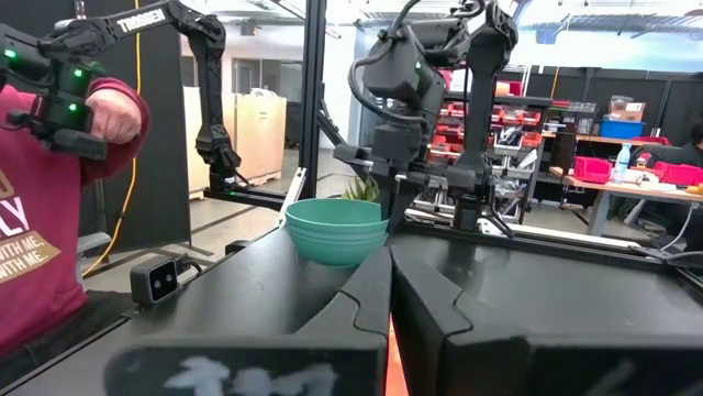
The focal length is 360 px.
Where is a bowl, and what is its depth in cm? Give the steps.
Position in the image: (335, 227)
Edges: (289, 233), (386, 233)
Size in pixels = 386 - 289 = 97 px
True size: about 12.1 cm
Depth = focal length * true size / size in pixels = 360 * 12.1 / 97 = 44.9 cm
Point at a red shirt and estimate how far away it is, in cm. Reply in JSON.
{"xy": [45, 175], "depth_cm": 55.6}
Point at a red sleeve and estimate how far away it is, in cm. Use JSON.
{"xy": [96, 169], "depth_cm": 63.7}
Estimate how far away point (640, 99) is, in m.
3.575
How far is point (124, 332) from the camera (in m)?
0.377
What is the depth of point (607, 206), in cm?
237.2
